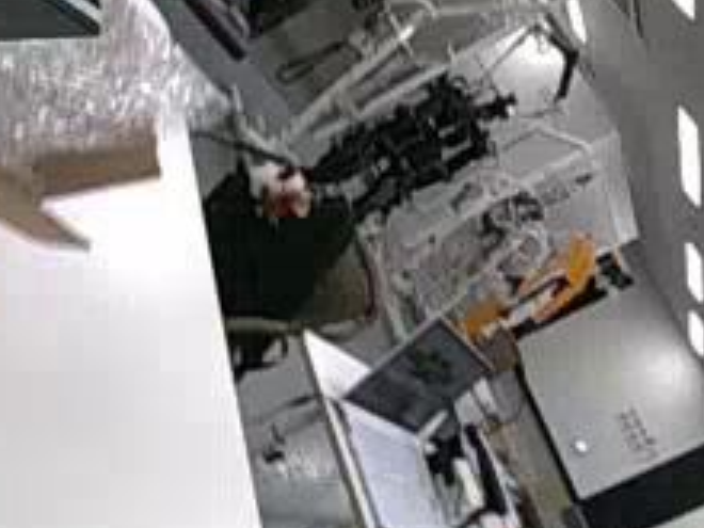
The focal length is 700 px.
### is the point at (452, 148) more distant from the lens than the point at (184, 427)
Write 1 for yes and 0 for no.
1

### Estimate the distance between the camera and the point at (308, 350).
About 1.25 m from the camera.

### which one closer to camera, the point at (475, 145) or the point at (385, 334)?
the point at (475, 145)

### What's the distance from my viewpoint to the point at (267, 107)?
4.48 m from the camera.

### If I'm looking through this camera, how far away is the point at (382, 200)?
I'd estimate 3.54 m.

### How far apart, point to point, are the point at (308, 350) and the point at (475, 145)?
Looks like 2.39 m.

